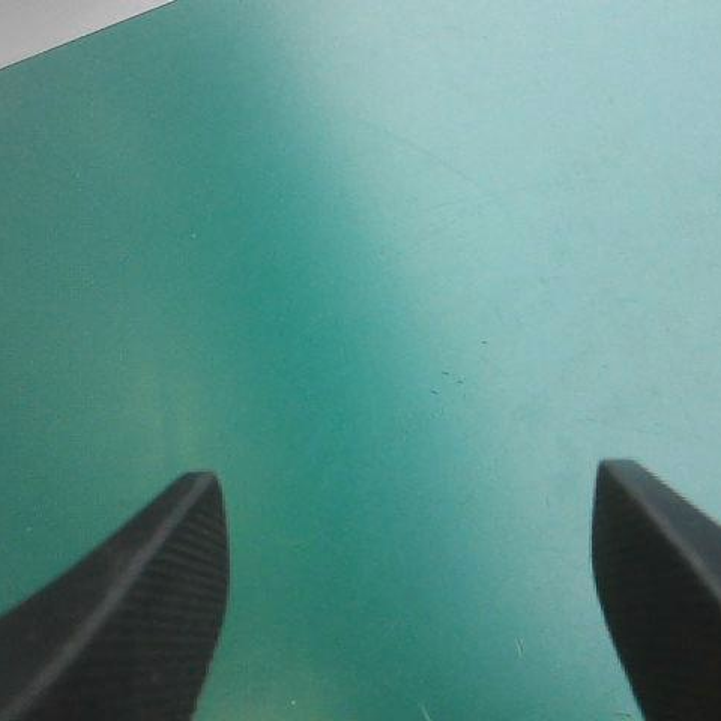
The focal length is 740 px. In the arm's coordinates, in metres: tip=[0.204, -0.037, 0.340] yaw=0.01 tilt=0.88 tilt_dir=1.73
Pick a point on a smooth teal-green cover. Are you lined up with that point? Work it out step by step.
Smooth teal-green cover: pixel (406, 226)
Where the gripper would land, going straight down: (510, 660)
Gap right in the picture: about -0.041 m
Gap up in the picture: about 0.260 m
Picture right, in the arm's axes = (cos(yaw), sin(yaw)) = (cos(0.01), sin(0.01)) = (1.000, 0.010)
Picture up, in the arm's axes = (-sin(yaw), cos(yaw)) = (-0.010, 1.000)
Move = gap right * picture right + gap up * picture up = -0.041 * (1.000, 0.010) + 0.260 * (-0.010, 1.000) = (-0.044, 0.260) m
New position = tip + move = (0.204, -0.037) + (-0.044, 0.260) = (0.160, 0.223) m
Length of the move = sqrt((-0.044)^2 + 0.260^2) = 0.264 m
Lined up (within 0.02 m)? 0.264 >= 0.02, so no
